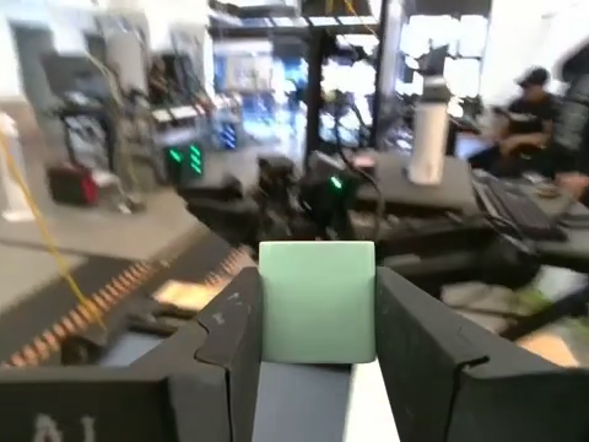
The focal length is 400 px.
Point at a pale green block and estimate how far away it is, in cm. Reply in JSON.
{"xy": [315, 271], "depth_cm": 10.1}
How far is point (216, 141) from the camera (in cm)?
505.3
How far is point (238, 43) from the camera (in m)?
4.807
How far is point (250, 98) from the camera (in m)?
5.060
